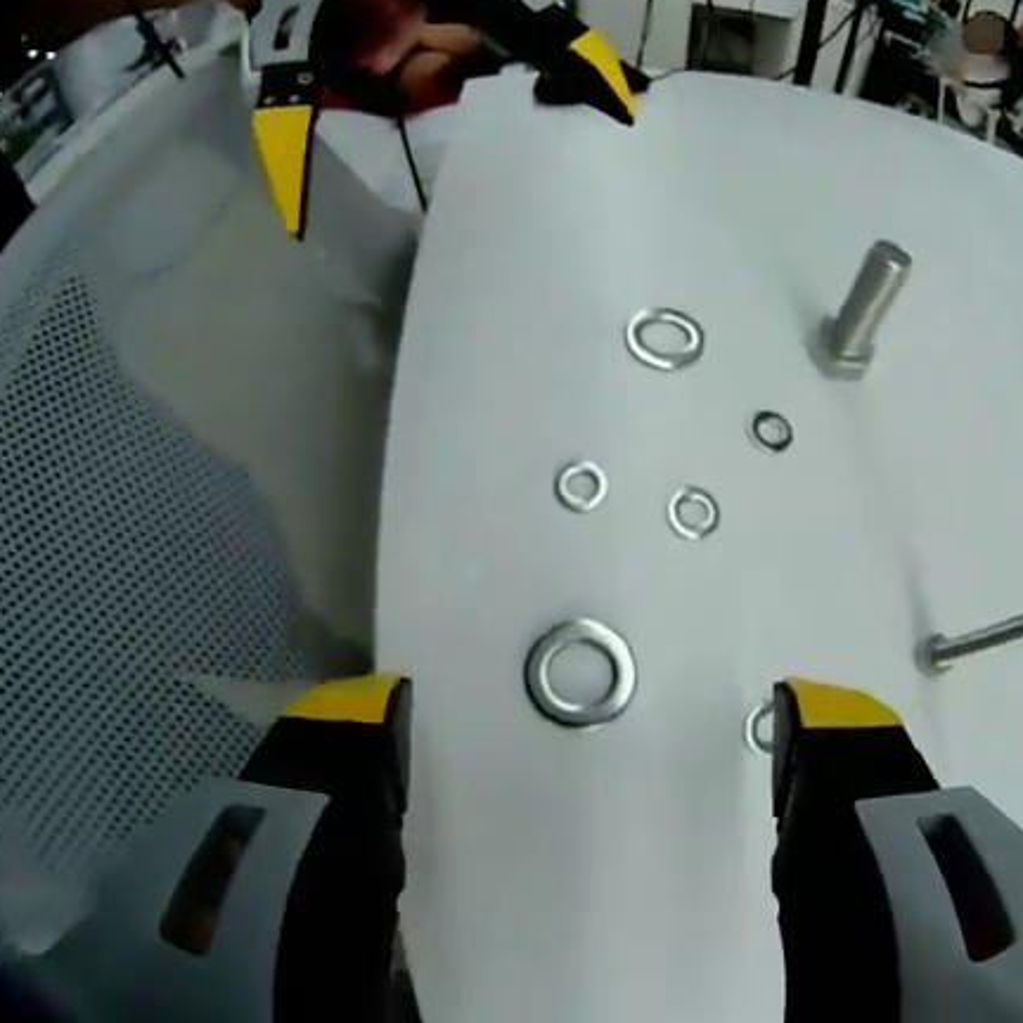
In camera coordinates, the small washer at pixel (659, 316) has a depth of 0.224 metres.
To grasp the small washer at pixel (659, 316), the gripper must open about 0.035 metres.
